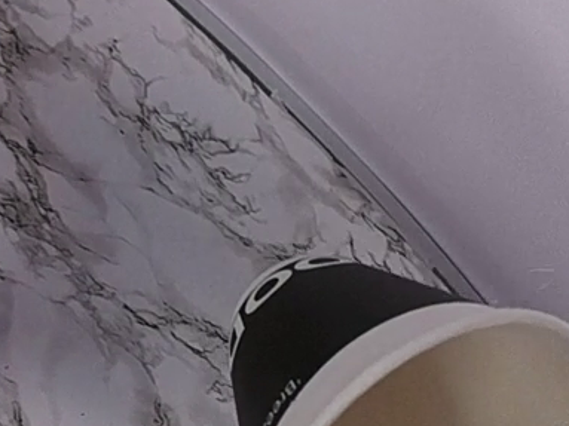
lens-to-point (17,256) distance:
33.5 cm.
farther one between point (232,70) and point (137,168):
Point (232,70).
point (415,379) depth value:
13.9 cm.
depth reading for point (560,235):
40.2 cm.
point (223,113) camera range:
44.2 cm.
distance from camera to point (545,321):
8.8 cm.
